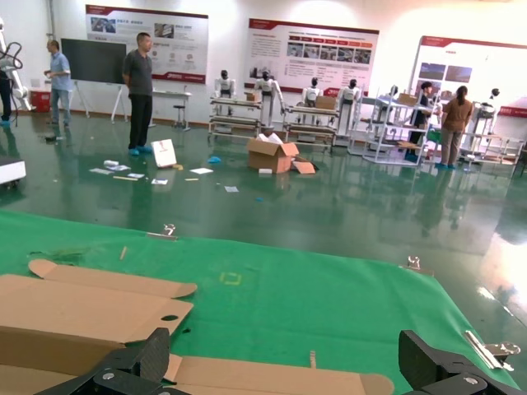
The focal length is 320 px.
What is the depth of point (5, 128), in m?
4.816
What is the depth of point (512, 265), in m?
2.377
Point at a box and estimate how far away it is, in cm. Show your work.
Position in the image: (266, 155)
Edges: (248, 153), (291, 159)
Apparent size = sqrt((291 - 248)^2 + (159 - 153)^2) = 43 px
Actual size ≈ 55.2 cm
Distance from the camera = focal length * actual size / apparent size = 320 * 55.2 / 43 = 410.8 cm
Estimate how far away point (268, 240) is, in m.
2.520
